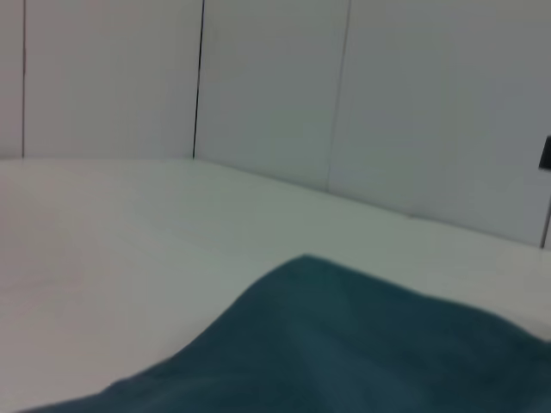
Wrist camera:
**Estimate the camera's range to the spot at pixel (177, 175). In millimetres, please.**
Roughly 1001 mm from the viewpoint.

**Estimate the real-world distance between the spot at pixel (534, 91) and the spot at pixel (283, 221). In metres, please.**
0.395 m

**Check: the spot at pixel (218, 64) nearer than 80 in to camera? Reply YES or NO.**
YES.

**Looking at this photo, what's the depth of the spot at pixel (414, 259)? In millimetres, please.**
The spot at pixel (414, 259) sits about 617 mm away.

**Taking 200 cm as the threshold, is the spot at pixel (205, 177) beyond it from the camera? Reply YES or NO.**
NO.

